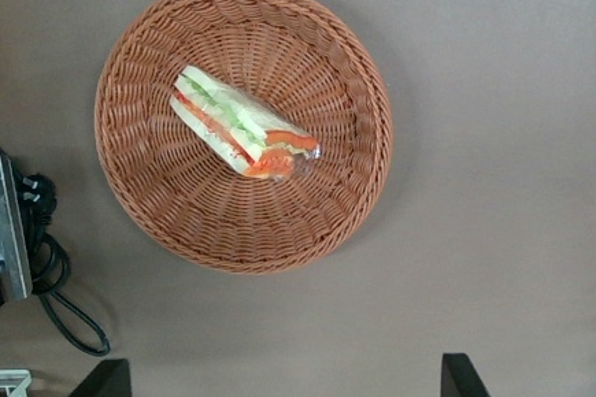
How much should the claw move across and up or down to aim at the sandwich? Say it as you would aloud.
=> nine centimetres left, five centimetres up
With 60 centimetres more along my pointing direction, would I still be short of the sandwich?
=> no
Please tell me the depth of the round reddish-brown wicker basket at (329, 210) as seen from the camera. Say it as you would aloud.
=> fifty-seven centimetres
